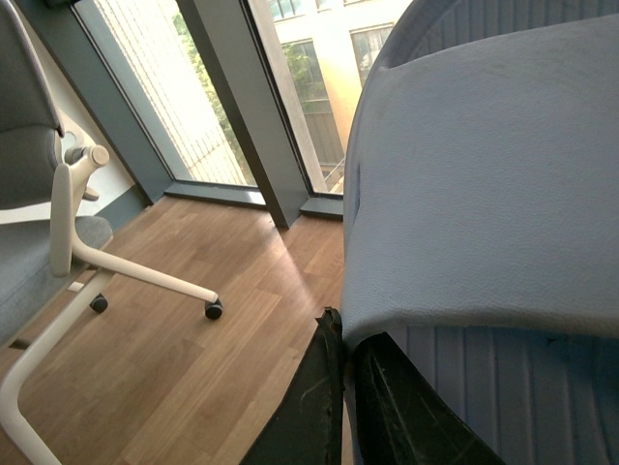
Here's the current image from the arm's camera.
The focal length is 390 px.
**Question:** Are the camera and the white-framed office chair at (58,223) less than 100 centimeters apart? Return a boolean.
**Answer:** True

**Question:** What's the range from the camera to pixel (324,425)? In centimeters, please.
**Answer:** 6

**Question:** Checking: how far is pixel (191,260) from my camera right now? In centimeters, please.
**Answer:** 130

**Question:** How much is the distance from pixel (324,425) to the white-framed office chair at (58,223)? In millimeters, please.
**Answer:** 729

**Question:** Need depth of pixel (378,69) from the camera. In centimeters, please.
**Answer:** 13

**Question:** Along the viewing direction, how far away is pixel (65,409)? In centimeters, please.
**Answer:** 93

